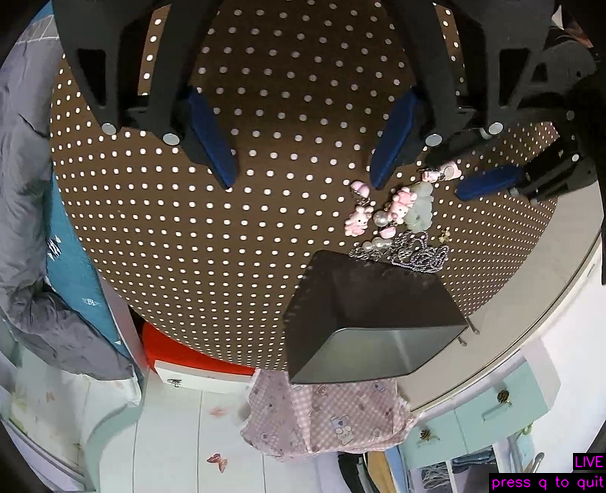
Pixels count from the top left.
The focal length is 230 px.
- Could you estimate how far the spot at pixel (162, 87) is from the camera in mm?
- 45 mm
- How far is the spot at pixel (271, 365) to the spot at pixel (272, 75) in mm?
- 315 mm
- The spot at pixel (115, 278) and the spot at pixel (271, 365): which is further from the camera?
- the spot at pixel (271, 365)
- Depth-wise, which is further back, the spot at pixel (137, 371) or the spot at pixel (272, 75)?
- the spot at pixel (137, 371)
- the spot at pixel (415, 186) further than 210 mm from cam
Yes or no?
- no
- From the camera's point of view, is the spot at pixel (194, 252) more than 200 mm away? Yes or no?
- no
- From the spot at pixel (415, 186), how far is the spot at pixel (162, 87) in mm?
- 154 mm
